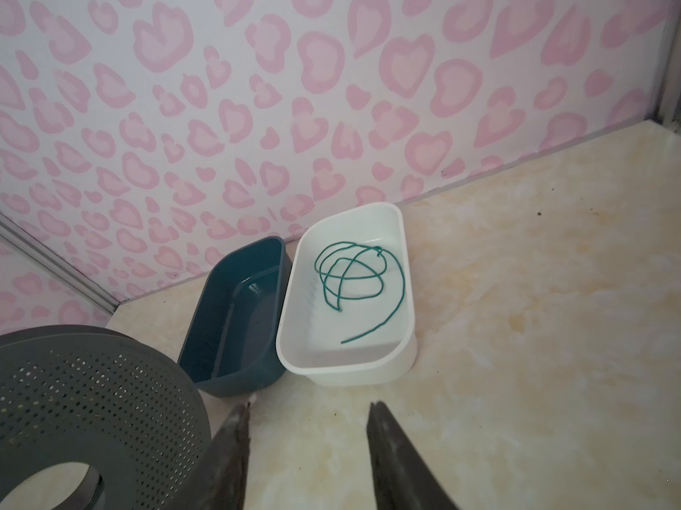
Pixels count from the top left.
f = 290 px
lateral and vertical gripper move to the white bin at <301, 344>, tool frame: Left by 0.1 inches, then down by 7.1 inches
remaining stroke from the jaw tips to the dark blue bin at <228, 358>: 11.0 inches
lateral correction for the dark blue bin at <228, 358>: Left by 4.8 inches
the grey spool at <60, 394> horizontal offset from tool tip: Left by 5.6 inches
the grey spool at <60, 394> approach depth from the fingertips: 2.2 inches
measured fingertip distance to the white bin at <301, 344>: 11.4 inches
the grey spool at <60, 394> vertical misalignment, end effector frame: Down by 2.2 inches
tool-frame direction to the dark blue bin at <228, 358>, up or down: Down
